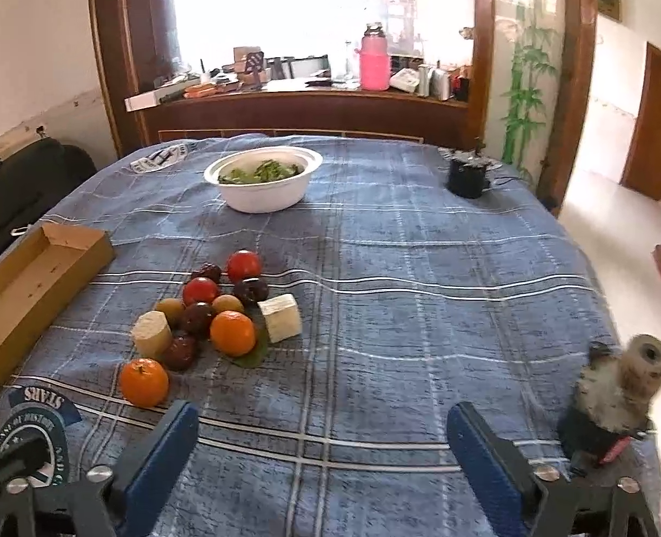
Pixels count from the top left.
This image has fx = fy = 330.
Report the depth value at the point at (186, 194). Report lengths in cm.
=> 47.0
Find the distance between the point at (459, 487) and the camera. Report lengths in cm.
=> 15.4
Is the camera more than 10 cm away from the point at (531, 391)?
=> yes
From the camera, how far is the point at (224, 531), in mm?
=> 135
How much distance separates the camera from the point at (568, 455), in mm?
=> 153
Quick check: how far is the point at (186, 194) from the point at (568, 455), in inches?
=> 21.5
